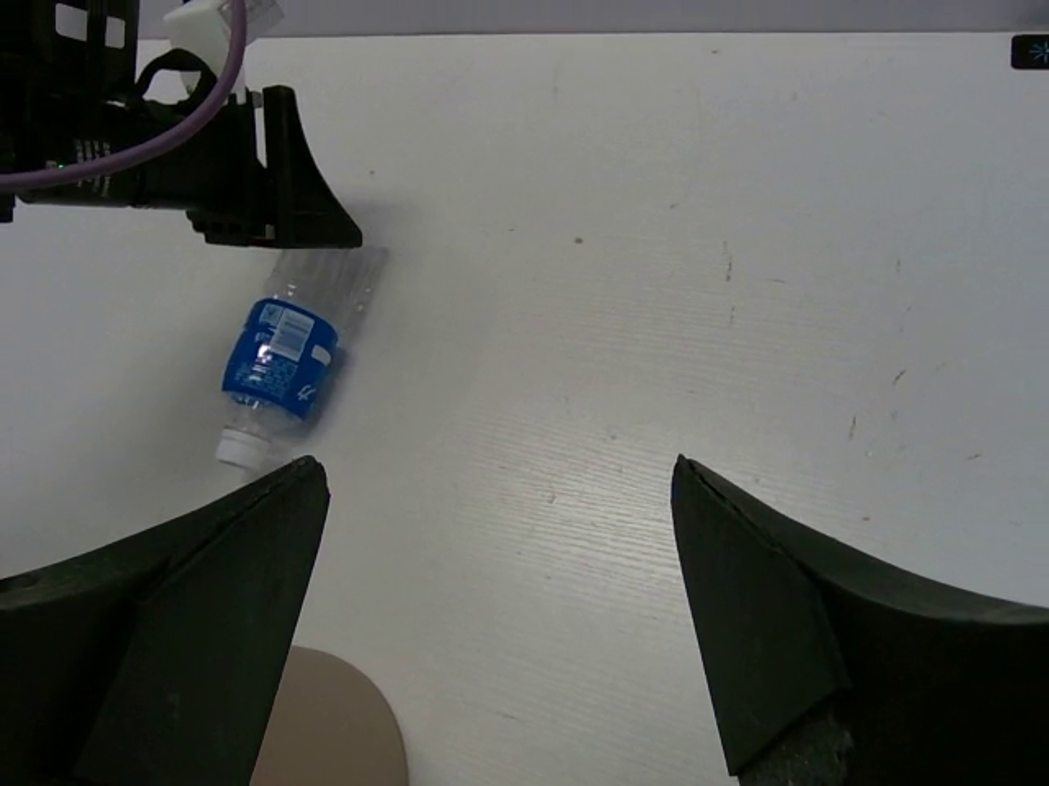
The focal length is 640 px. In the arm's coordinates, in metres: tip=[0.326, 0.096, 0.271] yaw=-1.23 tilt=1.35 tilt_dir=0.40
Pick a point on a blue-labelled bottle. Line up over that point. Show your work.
Blue-labelled bottle: at (282, 357)
Going straight down, the gripper lands at: (619, 618)
Gap right in the picture ≈ -0.208 m
Gap up in the picture ≈ 0.163 m
Picture right, in the arm's axes = (cos(yaw), sin(yaw)) = (cos(-1.23), sin(-1.23)) = (0.334, -0.942)
Picture up, in the arm's axes = (-sin(yaw), cos(yaw)) = (0.942, 0.334)
Move = gap right × picture right + gap up × picture up = -0.208 × (0.334, -0.942) + 0.163 × (0.942, 0.334) = (0.084, 0.250) m
Goal = tip + move = (0.326, 0.096) + (0.084, 0.250) = (0.410, 0.346) m
Distance to move = √(0.084² + 0.250²) = 0.264 m
Lined up to begin with (within 0.02 m)? 0.264 ≥ 0.02, so no
